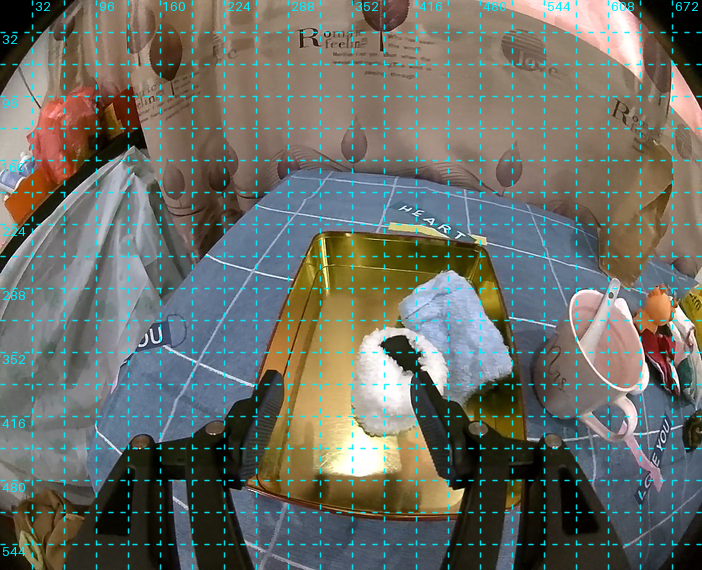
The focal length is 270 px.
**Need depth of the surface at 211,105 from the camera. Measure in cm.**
I'd say 40.8 cm.

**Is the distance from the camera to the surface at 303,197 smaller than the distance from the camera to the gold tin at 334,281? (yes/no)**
No.

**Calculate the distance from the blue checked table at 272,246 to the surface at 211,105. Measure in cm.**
Roughly 40.6 cm in a straight line.

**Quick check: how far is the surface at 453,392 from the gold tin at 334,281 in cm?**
Best guess: 16.5 cm.

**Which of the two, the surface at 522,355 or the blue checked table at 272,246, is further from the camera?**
The blue checked table at 272,246 is deeper.

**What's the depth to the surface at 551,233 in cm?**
That's 33.8 cm.

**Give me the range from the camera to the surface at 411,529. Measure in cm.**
13.0 cm.

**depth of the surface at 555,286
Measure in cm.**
Looks like 26.6 cm.

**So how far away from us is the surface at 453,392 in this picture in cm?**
Looks like 17.2 cm.

